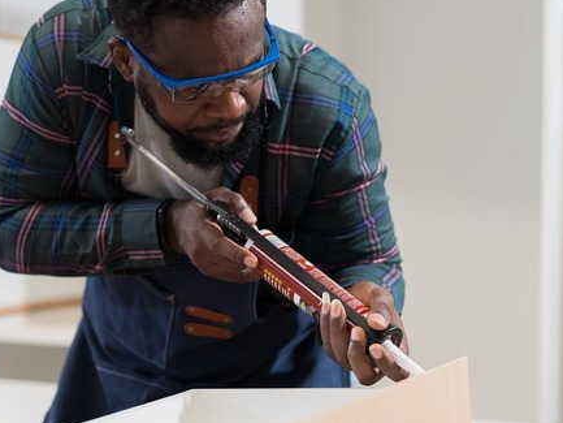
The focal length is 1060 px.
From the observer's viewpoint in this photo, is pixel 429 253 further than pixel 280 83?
Yes

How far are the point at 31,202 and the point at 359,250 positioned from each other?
1.32ft

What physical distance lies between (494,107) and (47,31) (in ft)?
4.10

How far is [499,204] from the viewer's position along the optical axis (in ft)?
7.50

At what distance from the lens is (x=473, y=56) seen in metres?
2.29

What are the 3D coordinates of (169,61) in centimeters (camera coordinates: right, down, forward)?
(-11, -15, 108)

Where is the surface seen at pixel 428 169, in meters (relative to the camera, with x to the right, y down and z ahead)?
(0.32, -0.09, 2.34)

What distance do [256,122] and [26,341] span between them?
4.38 ft

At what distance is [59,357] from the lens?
268cm

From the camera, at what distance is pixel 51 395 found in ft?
6.87

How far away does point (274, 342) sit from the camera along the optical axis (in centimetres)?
138

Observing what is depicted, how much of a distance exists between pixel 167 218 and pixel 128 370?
0.89ft

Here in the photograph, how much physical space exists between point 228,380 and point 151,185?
0.89 feet

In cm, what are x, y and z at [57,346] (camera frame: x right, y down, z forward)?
(-54, 33, 260)

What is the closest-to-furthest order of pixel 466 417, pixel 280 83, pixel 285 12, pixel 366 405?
pixel 366 405 < pixel 466 417 < pixel 280 83 < pixel 285 12

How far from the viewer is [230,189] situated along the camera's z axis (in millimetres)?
1249

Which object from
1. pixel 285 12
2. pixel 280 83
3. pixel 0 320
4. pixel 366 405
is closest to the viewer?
pixel 366 405

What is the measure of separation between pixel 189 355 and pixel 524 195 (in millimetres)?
1128

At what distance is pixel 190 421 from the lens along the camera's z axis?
94cm

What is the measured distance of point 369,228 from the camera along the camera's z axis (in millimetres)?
1293

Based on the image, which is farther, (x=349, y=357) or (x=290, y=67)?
(x=290, y=67)

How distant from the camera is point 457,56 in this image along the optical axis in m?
2.30

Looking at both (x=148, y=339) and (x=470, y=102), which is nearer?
(x=148, y=339)
